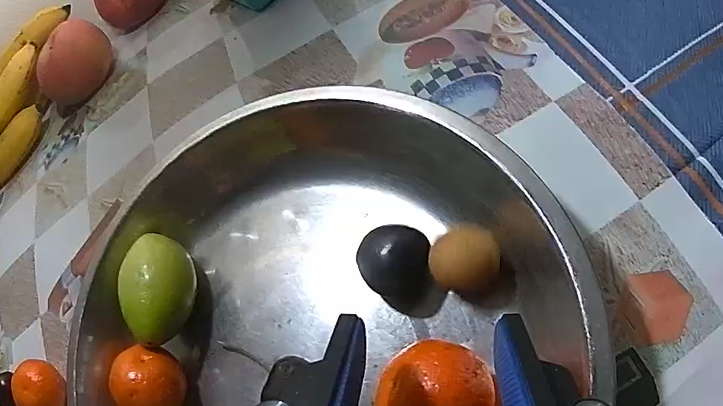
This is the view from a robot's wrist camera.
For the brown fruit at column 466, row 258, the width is 27 millimetres.
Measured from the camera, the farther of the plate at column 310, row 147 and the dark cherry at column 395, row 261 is the plate.
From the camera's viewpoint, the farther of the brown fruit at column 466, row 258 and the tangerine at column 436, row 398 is the brown fruit.
